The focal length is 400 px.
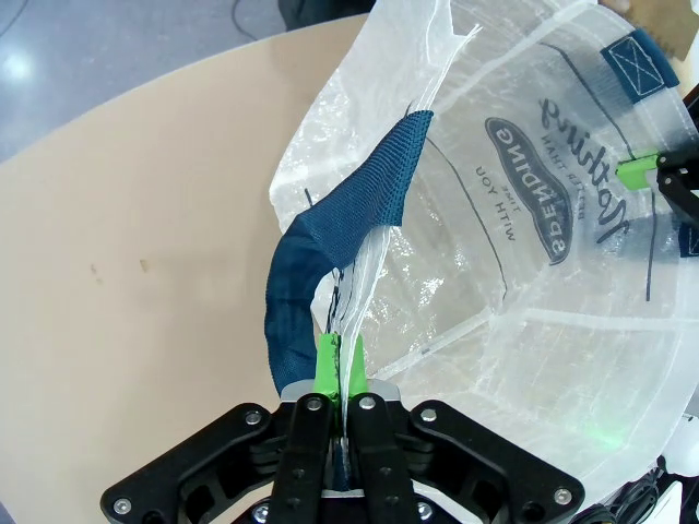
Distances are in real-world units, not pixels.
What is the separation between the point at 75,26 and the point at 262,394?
1.663 metres

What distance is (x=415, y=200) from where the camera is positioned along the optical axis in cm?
41.7

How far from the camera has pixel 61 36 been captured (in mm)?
1091

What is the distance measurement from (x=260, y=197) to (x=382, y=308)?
171 mm

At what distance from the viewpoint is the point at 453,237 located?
1.362 ft

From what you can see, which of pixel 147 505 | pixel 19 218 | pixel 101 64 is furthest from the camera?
pixel 101 64

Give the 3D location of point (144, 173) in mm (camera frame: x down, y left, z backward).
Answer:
(-99, 213, -367)

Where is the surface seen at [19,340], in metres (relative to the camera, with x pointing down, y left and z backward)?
(0.082, 0.375, -0.332)

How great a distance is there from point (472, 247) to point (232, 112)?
293 millimetres

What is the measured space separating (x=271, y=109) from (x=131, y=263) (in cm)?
21.8

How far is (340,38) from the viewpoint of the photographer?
1.351ft

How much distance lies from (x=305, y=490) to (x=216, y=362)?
0.336 metres

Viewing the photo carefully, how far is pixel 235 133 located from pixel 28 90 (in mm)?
1451

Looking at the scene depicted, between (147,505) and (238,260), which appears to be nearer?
(147,505)

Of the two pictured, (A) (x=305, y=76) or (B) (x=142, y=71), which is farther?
(B) (x=142, y=71)

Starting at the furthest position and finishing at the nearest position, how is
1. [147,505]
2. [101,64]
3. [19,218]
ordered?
[101,64] → [19,218] → [147,505]

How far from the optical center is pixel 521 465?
8.0 cm

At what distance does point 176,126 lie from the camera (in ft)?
1.227

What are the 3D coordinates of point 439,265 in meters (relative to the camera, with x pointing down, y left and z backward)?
(-0.002, -0.098, -0.420)

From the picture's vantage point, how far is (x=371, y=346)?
40.8cm

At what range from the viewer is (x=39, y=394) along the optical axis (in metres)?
0.335

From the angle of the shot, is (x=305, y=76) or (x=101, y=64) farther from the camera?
(x=101, y=64)

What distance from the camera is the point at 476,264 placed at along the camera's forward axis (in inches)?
16.13
